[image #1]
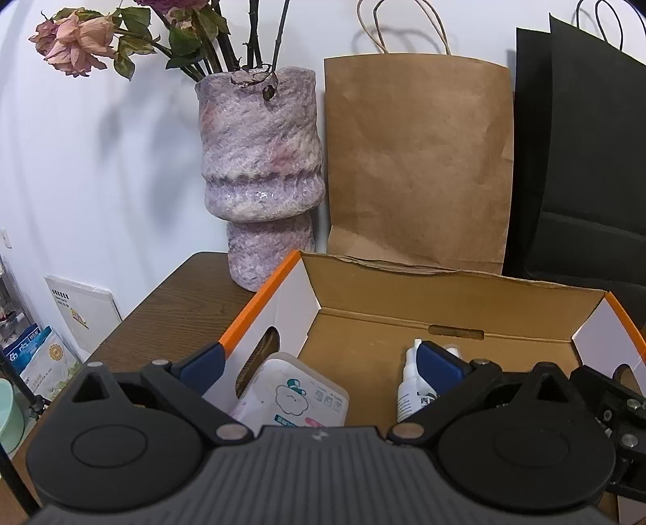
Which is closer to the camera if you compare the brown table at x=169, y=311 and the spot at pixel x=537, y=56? the spot at pixel x=537, y=56
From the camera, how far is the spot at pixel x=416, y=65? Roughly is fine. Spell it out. two hundred forty-three millimetres
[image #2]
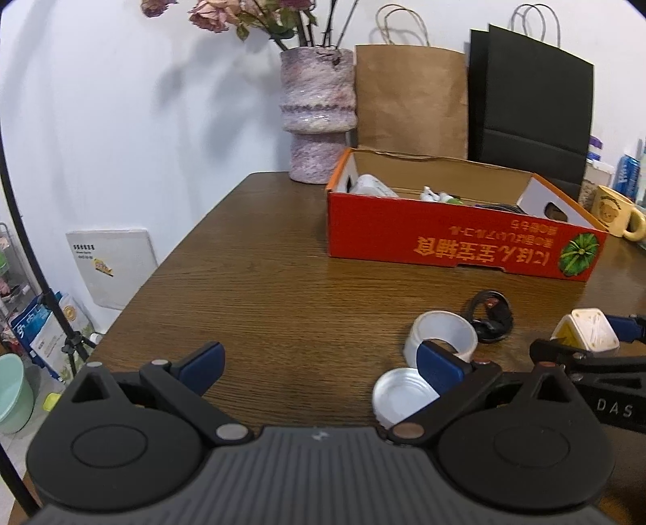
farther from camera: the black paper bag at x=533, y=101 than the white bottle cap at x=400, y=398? yep
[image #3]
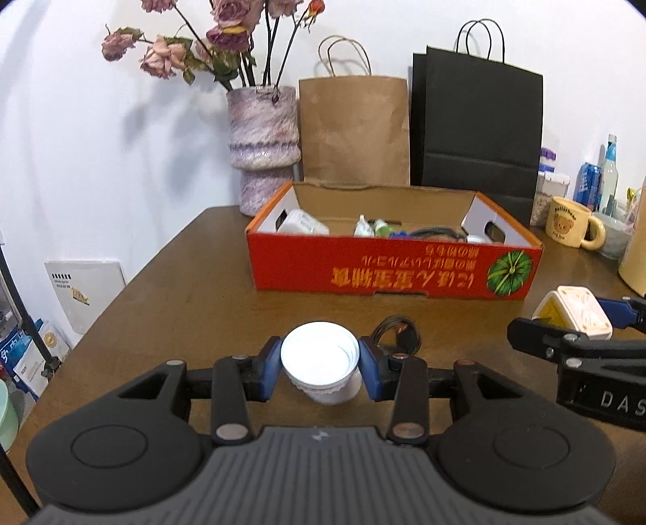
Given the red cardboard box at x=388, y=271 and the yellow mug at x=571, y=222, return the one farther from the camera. the yellow mug
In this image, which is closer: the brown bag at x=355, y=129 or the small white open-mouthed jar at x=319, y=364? the small white open-mouthed jar
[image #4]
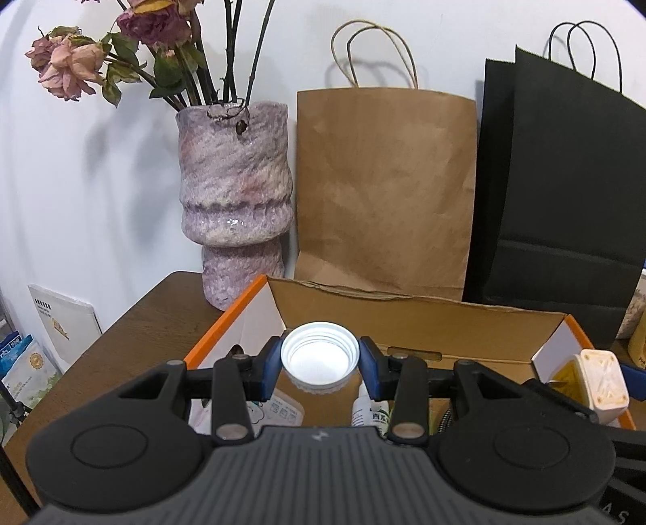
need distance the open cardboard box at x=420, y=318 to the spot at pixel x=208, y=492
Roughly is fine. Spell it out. two hundred seventy-three millimetres
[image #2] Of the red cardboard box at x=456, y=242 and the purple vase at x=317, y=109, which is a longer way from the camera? the purple vase
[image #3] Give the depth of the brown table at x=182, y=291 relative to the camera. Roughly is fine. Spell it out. three hundred thirty-nine millimetres
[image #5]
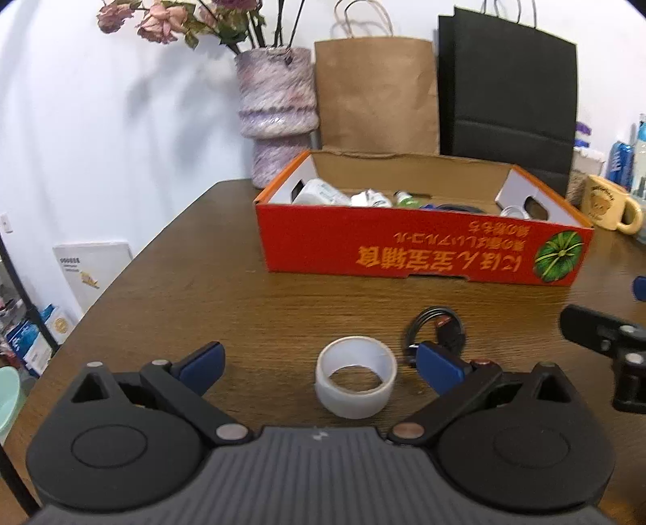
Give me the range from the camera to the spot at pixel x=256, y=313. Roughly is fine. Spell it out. two hundred forty-four millimetres
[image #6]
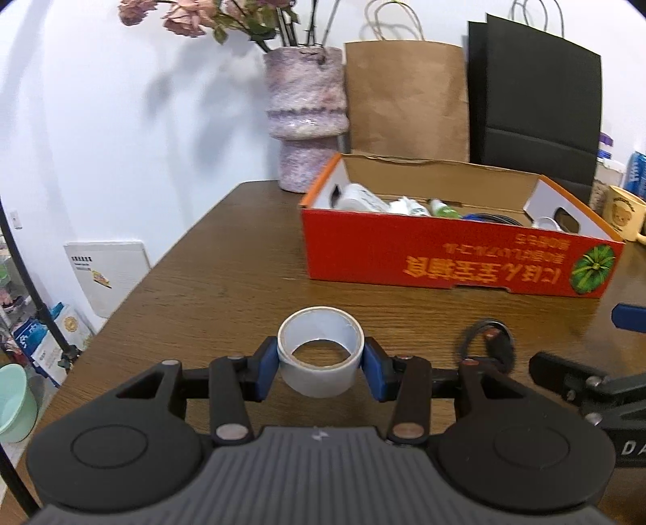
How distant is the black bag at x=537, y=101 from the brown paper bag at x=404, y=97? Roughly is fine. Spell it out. two hundred thirty-four millimetres
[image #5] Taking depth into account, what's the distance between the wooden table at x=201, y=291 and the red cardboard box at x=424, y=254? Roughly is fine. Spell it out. two hundred eight millimetres
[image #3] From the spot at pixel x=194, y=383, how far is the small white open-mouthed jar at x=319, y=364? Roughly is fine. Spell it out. sixty-one millimetres
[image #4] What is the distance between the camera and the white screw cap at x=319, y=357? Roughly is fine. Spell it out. one hundred forty millimetres
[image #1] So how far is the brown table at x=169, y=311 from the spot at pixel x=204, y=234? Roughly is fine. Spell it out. one hundred eighty-three millimetres
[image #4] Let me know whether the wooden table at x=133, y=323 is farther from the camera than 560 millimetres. nope
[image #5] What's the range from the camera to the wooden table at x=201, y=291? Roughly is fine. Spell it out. two hundred seventy-two millimetres
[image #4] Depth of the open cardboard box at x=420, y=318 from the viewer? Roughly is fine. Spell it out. two hundred eighty-five millimetres
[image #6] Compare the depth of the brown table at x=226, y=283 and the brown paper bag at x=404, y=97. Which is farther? the brown paper bag
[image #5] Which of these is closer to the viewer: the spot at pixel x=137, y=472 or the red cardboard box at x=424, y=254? the spot at pixel x=137, y=472
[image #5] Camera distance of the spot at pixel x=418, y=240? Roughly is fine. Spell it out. two hundred forty-five millimetres
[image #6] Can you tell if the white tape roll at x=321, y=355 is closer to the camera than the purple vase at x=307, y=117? yep
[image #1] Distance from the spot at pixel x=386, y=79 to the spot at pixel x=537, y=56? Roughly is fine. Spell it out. one hundred sixty-nine millimetres
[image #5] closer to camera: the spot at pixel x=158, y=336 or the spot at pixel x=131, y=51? the spot at pixel x=158, y=336
